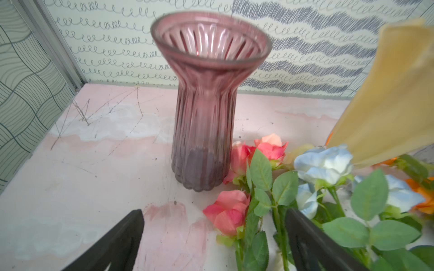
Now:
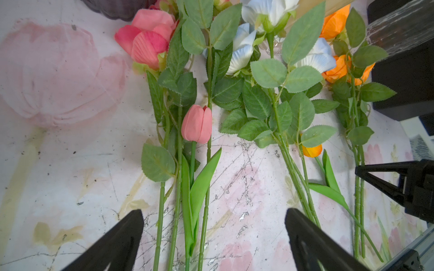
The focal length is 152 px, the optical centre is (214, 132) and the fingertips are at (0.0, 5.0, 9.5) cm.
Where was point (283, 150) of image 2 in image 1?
out of view
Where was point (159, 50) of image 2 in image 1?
[237, 222]
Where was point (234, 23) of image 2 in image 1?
[294, 183]
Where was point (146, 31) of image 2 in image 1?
[227, 209]
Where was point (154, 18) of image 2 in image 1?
[231, 196]
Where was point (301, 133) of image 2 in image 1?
out of view
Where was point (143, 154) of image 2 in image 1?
out of view
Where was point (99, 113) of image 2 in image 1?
out of view
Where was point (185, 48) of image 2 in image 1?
[256, 214]
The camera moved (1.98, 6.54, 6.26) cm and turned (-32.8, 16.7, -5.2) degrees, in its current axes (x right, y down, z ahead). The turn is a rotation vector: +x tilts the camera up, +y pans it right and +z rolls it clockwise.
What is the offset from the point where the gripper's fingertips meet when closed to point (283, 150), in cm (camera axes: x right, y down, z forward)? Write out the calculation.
Same point in image 1: out of view, so can't triangulate
Depth ≈ 23.7 cm
Right of the camera = (x - centre x) · depth / focal length = (283 - 214) · 23.7 / 152 = 10.8 cm
Down from the camera = (y - centre y) · depth / focal length = (150 - 132) · 23.7 / 152 = 2.8 cm
From the fingertips = (right, down, depth) - fingertips = (10.8, 2.8, 23.7) - (0.0, 5.0, 9.5) = (10.8, -2.2, 14.2) cm
Between the fingers? no
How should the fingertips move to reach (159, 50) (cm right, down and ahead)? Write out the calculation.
Same point in image 1: (237, 222)
Lens distortion: small, but non-square pixels can throw off triangulation
Depth ≈ 16.2 cm
Right of the camera ≈ -5.8 cm
Down from the camera ≈ -8.1 cm
From the fingertips = (right, down, depth) - fingertips = (-5.8, -8.1, 16.2) - (0.0, 5.0, 9.5) = (-5.8, -13.1, 6.7) cm
Between the fingers? no
